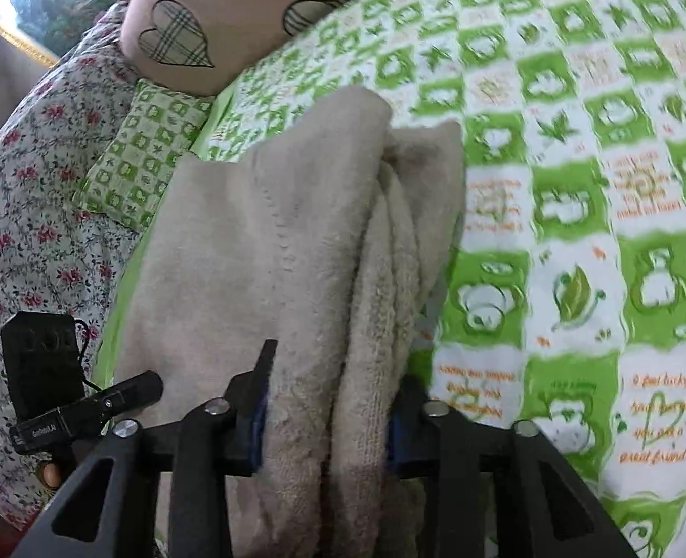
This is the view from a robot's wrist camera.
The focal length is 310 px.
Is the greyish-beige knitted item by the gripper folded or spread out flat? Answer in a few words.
Folded over
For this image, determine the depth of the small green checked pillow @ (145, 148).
approx. 53.2 cm
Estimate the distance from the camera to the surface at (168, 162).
approx. 55.8 cm
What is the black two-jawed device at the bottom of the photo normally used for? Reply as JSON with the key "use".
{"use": "gripping and picking up objects"}
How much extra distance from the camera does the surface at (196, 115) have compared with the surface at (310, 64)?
approx. 24.4 cm
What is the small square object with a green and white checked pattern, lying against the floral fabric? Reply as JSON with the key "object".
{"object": "pillow"}
